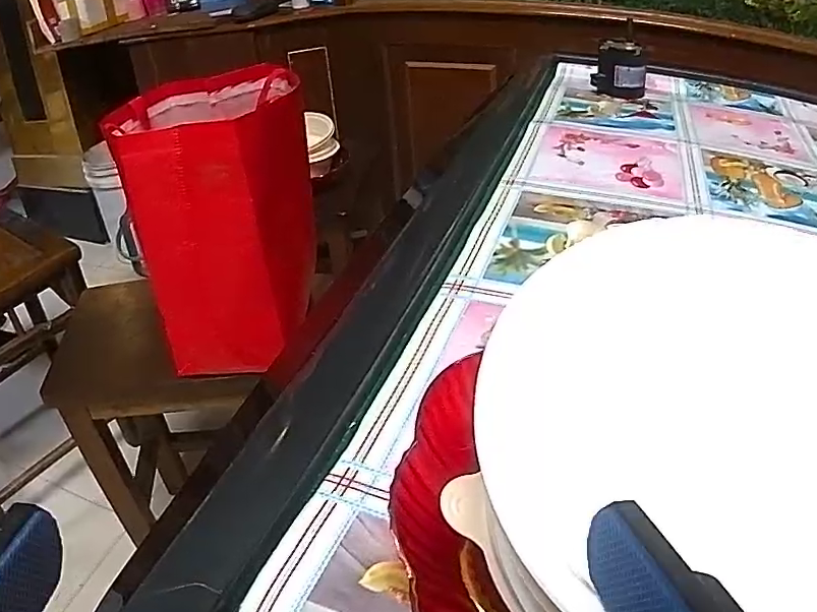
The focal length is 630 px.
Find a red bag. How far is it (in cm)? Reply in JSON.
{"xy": [210, 218], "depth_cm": 61.3}
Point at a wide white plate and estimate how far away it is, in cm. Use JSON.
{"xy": [740, 410], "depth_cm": 14.7}
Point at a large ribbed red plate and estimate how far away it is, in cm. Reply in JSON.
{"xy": [434, 541], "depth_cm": 16.6}
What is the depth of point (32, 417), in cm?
139.0
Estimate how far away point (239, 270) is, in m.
0.644
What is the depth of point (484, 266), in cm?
35.9
